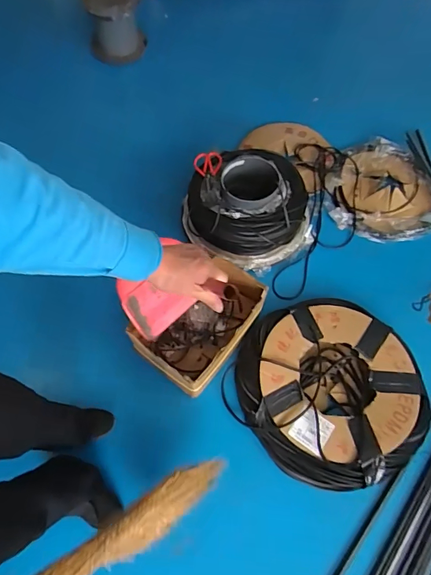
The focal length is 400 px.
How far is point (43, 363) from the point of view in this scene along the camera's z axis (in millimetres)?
1200

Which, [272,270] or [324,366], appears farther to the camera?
[272,270]

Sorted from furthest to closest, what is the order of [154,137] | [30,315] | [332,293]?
[154,137], [332,293], [30,315]

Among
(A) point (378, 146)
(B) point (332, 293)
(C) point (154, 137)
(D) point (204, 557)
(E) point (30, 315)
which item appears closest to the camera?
(D) point (204, 557)

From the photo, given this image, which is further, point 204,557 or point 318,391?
point 318,391

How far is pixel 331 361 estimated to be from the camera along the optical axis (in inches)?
49.80

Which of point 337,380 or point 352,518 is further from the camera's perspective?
point 337,380

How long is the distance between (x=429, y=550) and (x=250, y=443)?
1.751 ft

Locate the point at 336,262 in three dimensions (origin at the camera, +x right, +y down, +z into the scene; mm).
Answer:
(432, -88, 1446)

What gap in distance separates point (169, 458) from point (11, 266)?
91.6cm

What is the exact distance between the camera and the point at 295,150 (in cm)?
163.0

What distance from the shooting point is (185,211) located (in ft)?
4.771

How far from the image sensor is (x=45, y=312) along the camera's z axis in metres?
1.203

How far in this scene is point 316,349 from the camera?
1248 mm

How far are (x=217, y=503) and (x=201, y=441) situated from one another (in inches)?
6.66

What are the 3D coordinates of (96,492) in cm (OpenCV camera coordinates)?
(-31.1, 53.4, 100.7)

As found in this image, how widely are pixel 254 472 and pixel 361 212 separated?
3.270ft

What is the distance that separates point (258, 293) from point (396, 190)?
0.754 meters

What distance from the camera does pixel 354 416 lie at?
1.160 m

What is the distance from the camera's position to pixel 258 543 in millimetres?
1067

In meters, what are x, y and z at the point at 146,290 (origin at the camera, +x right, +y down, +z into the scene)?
(-0.197, 0.010, 1.122)

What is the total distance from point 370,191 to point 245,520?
122.9 centimetres

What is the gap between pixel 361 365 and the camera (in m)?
1.231
